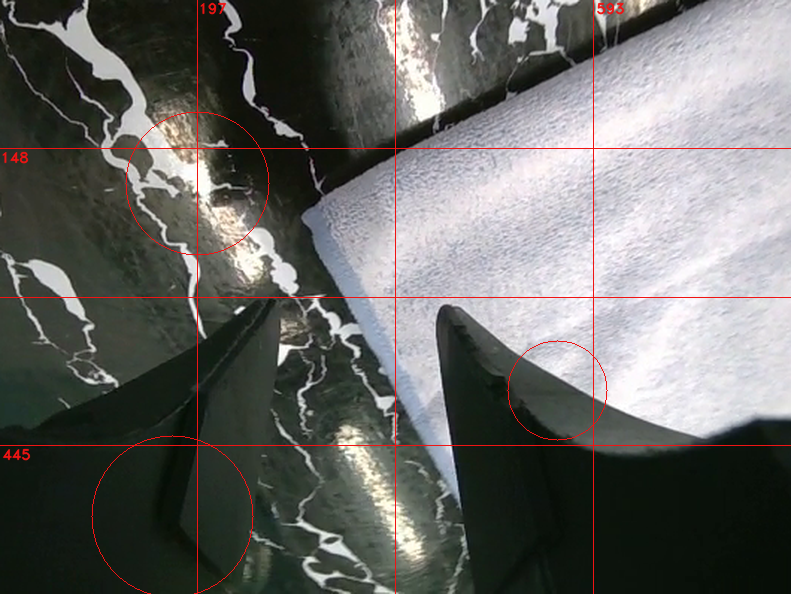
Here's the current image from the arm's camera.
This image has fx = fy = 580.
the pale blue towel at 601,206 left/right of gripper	right
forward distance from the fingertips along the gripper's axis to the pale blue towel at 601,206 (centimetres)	5.6
